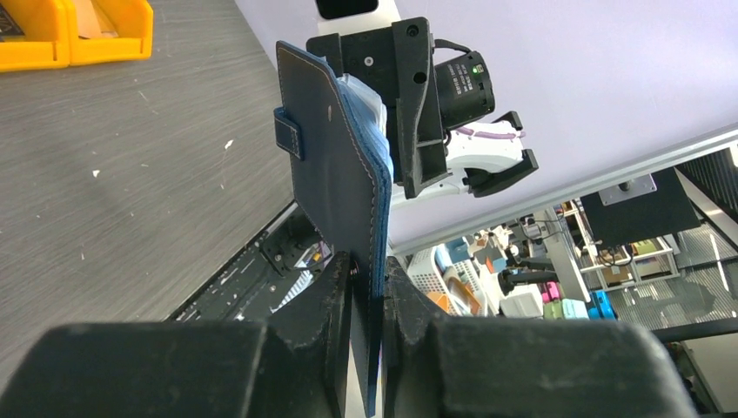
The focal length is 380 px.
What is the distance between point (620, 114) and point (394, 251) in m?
0.602

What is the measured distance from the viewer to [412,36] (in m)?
0.225

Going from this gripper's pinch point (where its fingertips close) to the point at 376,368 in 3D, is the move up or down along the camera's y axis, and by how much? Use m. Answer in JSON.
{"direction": "down", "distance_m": 0.033}

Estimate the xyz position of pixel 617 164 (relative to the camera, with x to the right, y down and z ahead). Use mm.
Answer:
(526, -100, 789)

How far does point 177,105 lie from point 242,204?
0.183 meters

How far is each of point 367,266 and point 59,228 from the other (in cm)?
43.4

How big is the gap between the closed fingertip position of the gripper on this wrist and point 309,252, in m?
0.596

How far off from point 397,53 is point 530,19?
24.78 inches

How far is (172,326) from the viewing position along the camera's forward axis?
34 millimetres

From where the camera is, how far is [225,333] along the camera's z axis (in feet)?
0.110

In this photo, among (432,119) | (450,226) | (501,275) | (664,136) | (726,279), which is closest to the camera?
(432,119)

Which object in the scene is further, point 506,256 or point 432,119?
point 506,256

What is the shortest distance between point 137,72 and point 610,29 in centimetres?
81.2

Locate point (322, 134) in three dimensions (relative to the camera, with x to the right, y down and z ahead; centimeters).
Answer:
(-1.7, -2.9, 14.1)

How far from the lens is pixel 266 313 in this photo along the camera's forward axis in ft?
1.944

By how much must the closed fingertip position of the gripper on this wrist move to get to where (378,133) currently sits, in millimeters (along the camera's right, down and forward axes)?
(5, -41, -35)

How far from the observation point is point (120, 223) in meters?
0.454

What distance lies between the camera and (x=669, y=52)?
683 mm

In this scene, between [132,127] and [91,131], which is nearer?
[91,131]

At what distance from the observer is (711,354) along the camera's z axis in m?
4.036

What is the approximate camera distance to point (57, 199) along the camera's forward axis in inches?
15.97

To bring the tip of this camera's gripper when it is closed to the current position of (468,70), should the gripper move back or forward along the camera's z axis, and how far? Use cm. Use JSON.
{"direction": "forward", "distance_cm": 16.0}

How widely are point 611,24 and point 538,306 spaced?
4337mm

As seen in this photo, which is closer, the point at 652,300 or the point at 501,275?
the point at 501,275

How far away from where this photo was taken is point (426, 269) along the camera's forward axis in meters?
1.019

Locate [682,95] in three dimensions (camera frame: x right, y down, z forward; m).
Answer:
(0.597, -0.221, 0.706)

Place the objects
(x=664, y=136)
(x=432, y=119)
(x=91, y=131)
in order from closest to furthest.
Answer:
(x=432, y=119), (x=91, y=131), (x=664, y=136)
